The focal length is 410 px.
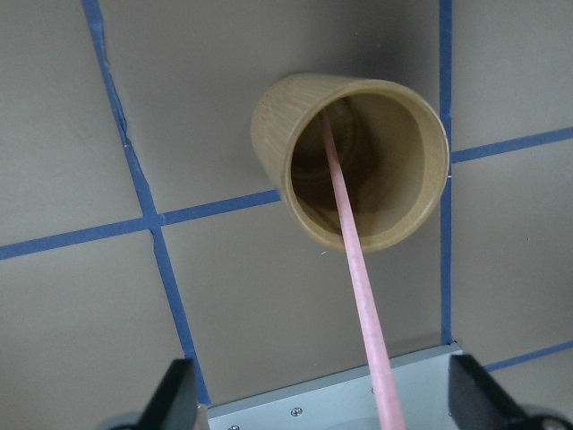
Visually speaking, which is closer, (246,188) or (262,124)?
(262,124)

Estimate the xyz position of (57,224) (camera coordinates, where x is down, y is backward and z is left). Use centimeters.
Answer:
(0.9, -29.5, 16.7)

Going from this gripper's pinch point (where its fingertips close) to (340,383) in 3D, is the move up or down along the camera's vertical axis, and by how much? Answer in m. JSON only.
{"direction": "down", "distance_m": 0.099}

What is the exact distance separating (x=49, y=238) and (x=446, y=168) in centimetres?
27.0

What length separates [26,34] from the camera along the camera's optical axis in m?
0.25

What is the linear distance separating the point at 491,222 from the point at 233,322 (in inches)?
9.47

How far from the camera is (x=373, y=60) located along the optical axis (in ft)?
0.97

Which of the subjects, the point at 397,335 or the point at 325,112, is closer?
the point at 325,112

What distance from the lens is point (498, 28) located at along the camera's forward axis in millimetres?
306

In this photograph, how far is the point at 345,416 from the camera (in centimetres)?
39.9

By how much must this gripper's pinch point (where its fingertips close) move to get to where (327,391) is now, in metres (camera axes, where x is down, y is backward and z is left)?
(0.107, -0.225, -0.022)

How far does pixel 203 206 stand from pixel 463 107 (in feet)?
0.70

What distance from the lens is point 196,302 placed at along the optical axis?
0.34 metres

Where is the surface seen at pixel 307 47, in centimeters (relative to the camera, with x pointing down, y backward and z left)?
(-11.4, -28.5, -1.1)

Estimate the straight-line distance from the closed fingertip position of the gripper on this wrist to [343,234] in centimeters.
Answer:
6.4

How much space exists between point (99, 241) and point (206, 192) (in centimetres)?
8.6

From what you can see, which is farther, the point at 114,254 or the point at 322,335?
the point at 322,335

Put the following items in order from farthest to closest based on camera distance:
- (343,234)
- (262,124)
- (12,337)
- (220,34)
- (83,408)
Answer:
(83,408)
(12,337)
(220,34)
(262,124)
(343,234)

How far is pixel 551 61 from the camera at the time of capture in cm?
32.3

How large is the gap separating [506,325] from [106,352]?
0.37 metres

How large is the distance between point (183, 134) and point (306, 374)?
243 millimetres

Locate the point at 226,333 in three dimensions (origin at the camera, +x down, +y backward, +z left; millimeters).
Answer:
(103, -353, 55)

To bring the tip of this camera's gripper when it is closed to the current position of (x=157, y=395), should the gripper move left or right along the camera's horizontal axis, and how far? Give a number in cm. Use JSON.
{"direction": "left", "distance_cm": 4.9}

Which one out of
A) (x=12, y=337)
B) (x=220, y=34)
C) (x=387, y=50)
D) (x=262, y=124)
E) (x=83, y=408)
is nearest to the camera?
(x=262, y=124)

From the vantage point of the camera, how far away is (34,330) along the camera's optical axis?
31.9 centimetres

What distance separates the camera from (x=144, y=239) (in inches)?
12.23

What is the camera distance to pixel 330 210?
0.795 feet
